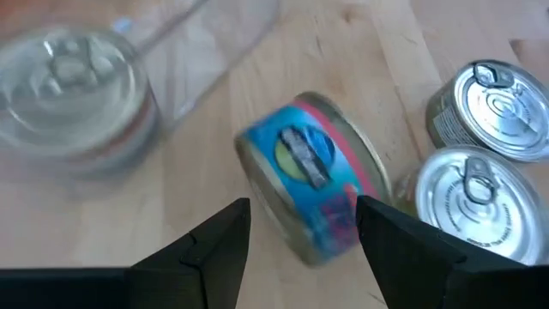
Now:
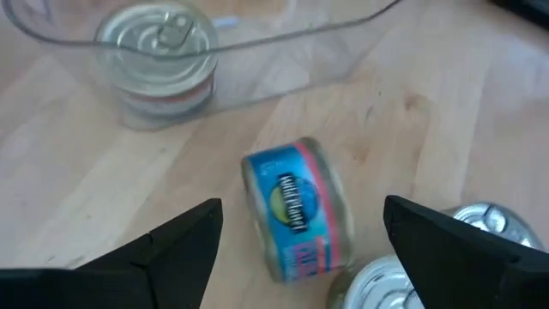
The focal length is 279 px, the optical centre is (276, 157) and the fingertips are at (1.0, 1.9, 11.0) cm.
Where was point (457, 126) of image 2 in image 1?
[398, 15]
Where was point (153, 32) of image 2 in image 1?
[45, 74]
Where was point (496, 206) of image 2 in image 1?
[478, 63]
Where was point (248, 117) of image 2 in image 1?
[208, 112]
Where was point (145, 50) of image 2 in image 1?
[49, 98]
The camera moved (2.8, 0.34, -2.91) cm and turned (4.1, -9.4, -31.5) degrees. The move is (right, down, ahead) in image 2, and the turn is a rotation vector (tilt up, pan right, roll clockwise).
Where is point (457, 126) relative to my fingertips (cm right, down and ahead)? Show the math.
Match in image 1: (398, 15)
Lens distortion: small
Without the rotation = (398, 15) rotated by (-4.1, 9.4, 31.5) degrees = (510, 128)
Disparity in x = 510 - 457 = 53 px
Pixels from centre = 510 - 276 = 234 px
Depth = (focal length · move right - pixels from centre · move ahead) / disparity = (279 · 2.8 - 234 · (-2.91)) / 53 = (781.2 - (-680.94)) / 53 = 1462.14 / 53 = 27.6 cm
Right of the camera ≈ 18.2 cm
Down from the camera ≈ -3.0 cm
From the fingertips = (right, down, depth) - fingertips = (18.2, -3.0, 27.6) - (1.0, 1.9, 11.0) = (17.2, -4.9, 16.6) cm
Would closing now pinch that exact spot? no
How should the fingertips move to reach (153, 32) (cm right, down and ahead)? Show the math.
Match in image 1: (45, 74)
Lens distortion: small
Without the rotation = (45, 74) rotated by (-4.1, 9.4, 31.5) degrees = (177, 18)
Disparity in x = 177 - 153 = 24 px
Pixels from centre = 177 - 276 = -99 px
Depth = (focal length · move right - pixels from centre · move ahead) / disparity = (279 · 2.8 - (-99) · (-2.91)) / 24 = (781.2 - 288.09) / 24 = 493.11 / 24 = 20.5 cm
Right of the camera = (x - centre x) · depth / focal length = (153 - 276) · 20.5 / 279 = -9.0 cm
Down from the camera = (y - centre y) · depth / focal length = (32 - 157) · 20.5 / 279 = -9.2 cm
From the fingertips = (right, down, depth) - fingertips = (-9.0, -9.2, 20.5) - (1.0, 1.9, 11.0) = (-10.0, -11.1, 9.5) cm
Would closing now pinch that exact spot? no
